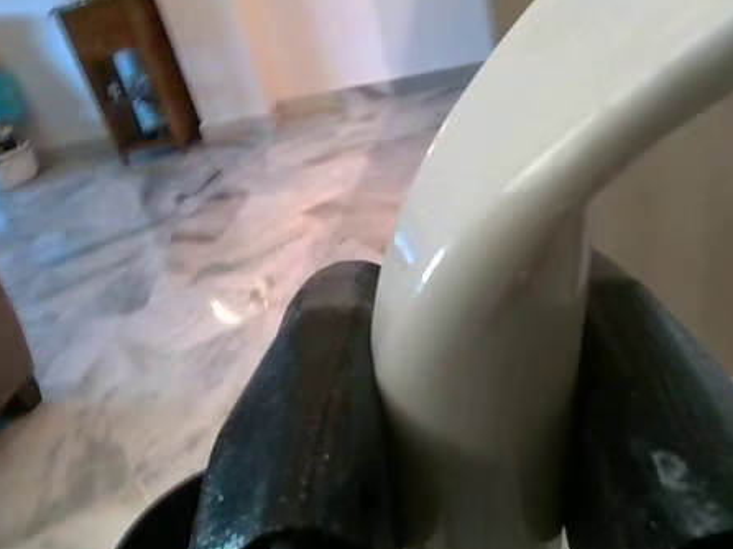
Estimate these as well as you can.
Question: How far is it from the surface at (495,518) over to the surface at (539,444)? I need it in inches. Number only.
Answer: 0.4

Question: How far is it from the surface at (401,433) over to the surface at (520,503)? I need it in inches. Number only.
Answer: 0.6

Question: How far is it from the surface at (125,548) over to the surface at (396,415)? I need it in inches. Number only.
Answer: 31.8

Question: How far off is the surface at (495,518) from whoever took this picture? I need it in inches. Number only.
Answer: 2.8

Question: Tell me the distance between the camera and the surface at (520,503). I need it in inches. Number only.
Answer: 2.8

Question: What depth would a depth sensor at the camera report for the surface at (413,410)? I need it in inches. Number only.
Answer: 2.6

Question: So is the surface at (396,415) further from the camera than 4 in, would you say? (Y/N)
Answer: N.

